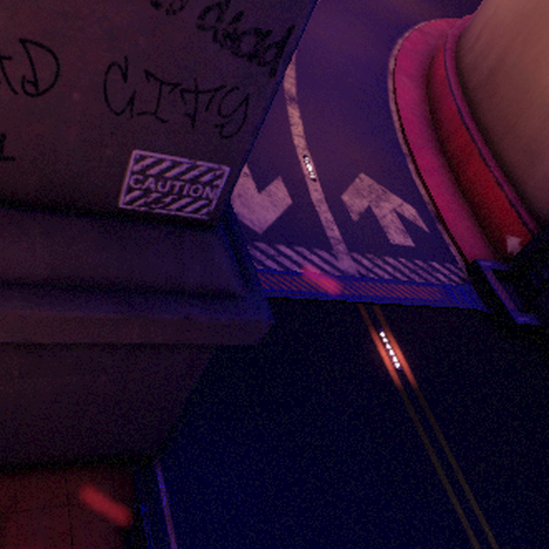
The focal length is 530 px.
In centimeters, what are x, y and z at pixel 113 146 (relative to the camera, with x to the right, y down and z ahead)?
(-132, -99, 447)

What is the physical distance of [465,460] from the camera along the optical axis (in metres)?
11.4

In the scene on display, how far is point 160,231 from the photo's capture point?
5.19 metres

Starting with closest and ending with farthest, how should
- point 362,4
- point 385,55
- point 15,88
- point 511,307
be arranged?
point 15,88, point 511,307, point 385,55, point 362,4

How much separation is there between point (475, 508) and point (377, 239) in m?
8.10

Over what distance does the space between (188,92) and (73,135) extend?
945 mm

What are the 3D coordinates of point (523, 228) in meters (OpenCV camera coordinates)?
(7.63, -1.24, 17.82)

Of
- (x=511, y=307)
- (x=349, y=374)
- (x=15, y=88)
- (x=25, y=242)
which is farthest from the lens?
(x=511, y=307)

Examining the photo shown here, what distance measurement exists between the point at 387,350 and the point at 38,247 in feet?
31.9

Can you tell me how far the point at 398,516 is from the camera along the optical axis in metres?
9.61

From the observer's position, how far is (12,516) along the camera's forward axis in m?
6.59

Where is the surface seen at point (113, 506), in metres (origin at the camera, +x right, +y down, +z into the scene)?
(-2.41, 3.47, 7.28)

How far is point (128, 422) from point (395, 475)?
5.88 m

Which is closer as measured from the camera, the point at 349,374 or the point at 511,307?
the point at 349,374

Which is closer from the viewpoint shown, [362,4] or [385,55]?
[385,55]

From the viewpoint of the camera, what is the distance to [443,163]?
21.7m

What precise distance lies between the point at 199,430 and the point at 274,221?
7006 mm

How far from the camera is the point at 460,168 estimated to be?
21.1 metres

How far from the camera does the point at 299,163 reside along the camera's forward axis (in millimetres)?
17351

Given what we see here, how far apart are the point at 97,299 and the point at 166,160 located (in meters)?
1.39

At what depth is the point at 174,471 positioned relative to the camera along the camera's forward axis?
8.31 metres

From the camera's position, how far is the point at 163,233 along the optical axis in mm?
5205

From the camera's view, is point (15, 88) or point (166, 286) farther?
point (166, 286)
